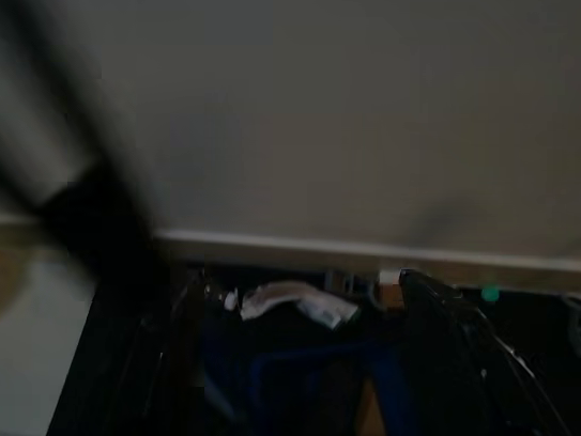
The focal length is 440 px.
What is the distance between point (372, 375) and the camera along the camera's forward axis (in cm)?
76.0

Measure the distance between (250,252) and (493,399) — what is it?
30.43 inches

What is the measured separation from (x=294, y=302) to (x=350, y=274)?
122mm

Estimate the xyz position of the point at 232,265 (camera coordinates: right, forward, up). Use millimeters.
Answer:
(-117, 878, -97)

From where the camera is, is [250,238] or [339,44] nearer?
[339,44]

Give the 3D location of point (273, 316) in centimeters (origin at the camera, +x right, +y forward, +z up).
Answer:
(-3.3, 82.4, -18.9)

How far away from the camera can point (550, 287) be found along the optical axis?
0.833 metres

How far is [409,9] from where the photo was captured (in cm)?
41.5

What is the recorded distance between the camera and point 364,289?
2.751 feet

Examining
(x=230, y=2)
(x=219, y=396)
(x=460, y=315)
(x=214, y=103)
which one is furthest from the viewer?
(x=219, y=396)

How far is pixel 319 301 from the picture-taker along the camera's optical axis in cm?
80.2

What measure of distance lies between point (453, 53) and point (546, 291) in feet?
1.944

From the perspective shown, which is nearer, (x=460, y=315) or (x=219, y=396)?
(x=460, y=315)

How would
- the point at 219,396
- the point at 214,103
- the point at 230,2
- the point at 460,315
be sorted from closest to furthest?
the point at 460,315 → the point at 230,2 → the point at 214,103 → the point at 219,396

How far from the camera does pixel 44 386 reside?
2.545ft

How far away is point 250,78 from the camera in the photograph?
1.632 feet

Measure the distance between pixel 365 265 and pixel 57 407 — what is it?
617mm

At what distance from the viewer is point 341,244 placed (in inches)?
31.27

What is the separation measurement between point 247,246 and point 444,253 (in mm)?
358

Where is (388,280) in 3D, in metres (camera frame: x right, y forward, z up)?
(0.188, 0.836, -0.121)

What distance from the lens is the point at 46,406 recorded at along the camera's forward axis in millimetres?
758

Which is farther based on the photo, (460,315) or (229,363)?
(229,363)

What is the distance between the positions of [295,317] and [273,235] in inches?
6.51
